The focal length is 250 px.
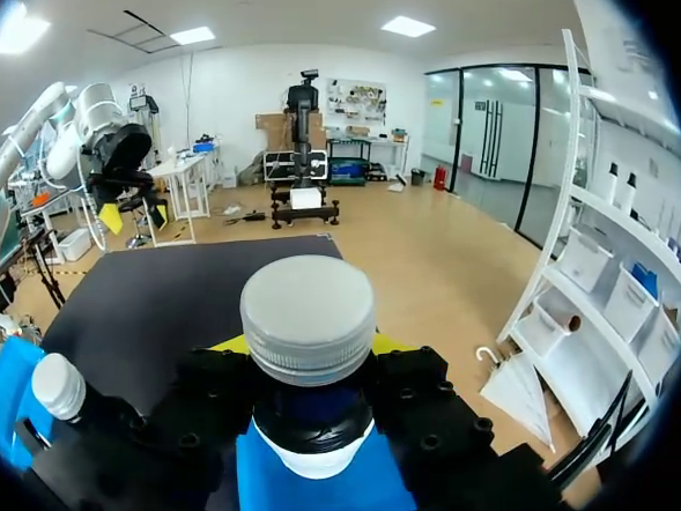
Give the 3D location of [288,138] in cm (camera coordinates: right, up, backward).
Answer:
(-76.9, 177.7, -334.5)

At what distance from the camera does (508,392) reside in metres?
0.849

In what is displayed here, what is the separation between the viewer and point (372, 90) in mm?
3618

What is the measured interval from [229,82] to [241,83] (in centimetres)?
20.2

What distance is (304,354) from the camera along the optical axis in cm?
6.4

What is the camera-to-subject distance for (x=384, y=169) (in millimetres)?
4226

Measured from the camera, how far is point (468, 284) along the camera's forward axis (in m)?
1.734

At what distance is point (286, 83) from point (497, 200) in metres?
3.739

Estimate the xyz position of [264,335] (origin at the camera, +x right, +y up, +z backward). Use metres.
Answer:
(-0.022, -0.024, -0.066)

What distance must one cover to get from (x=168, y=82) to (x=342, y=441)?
4.751 metres

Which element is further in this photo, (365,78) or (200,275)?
(365,78)

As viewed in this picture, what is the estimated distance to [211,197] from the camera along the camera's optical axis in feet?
10.323

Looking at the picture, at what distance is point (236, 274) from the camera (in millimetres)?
472

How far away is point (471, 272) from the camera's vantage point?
187.8 cm

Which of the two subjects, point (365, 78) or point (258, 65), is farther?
point (365, 78)

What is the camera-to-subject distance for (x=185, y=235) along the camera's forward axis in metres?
2.134

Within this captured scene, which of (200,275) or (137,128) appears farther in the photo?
(200,275)

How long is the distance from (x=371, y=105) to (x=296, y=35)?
1854mm

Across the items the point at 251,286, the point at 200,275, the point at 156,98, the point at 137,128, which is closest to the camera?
the point at 251,286

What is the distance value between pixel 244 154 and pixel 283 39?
213.7 centimetres

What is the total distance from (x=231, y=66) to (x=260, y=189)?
221.6cm

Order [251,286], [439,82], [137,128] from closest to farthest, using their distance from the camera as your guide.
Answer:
[251,286] < [137,128] < [439,82]

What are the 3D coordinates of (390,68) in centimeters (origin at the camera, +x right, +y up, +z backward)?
(98.0, 336.8, -343.2)
